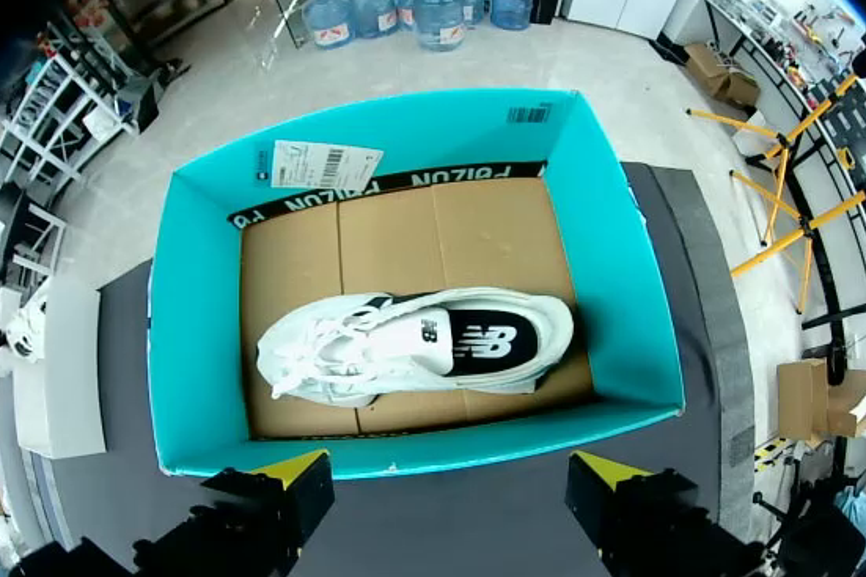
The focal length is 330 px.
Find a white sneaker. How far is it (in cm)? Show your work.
Position in the image: (341, 349)
Edges: (410, 296), (418, 390)
Apparent span = sqrt((418 - 410)^2 + (390 - 296)^2) = 94 px
Physical span: about 7.3 cm
Depth = focal length * physical span / apparent span = 330 * 7.3 / 94 = 25.6 cm
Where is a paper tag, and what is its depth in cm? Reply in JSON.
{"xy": [304, 165], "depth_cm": 27.7}
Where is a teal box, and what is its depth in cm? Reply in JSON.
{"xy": [478, 126], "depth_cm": 26.7}
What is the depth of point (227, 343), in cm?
30.9
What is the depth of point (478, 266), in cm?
35.3
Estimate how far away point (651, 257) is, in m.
0.199
